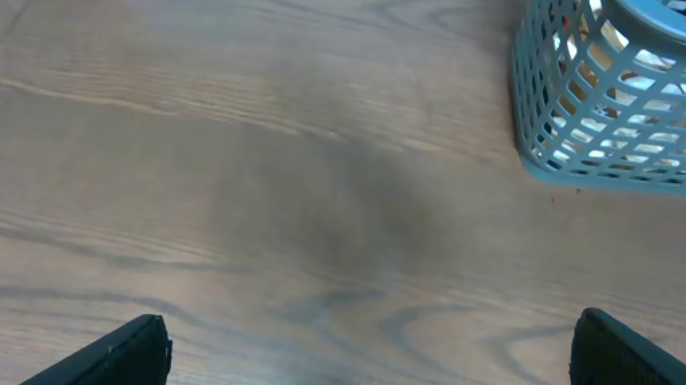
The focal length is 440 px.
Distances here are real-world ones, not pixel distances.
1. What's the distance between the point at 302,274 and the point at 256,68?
Around 11.8 inches.
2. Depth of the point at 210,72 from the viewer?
Around 23.4 inches.
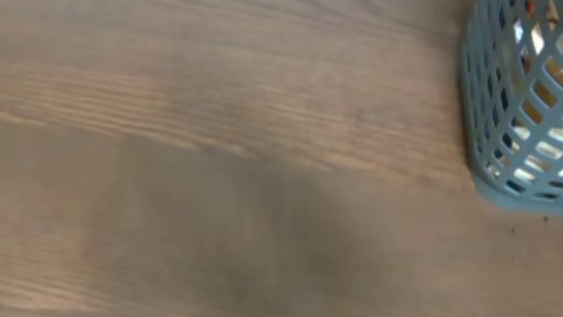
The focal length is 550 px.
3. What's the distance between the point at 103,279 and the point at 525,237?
Around 15.7 inches.
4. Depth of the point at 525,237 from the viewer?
Around 20.9 inches.
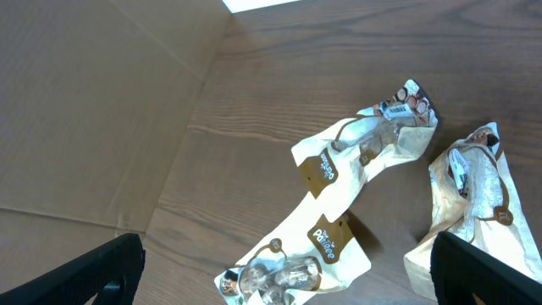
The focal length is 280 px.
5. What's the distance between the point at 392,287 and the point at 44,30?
Around 25.1 inches.
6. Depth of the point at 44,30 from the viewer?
Around 16.9 inches.
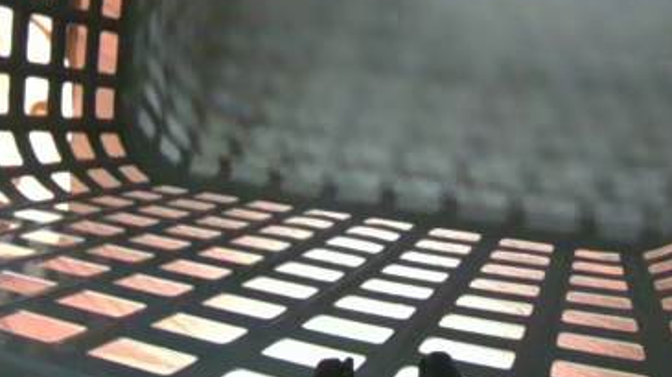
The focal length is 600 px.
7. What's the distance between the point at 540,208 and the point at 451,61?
Around 3.7 inches.
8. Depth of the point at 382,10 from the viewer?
Around 13.4 inches.
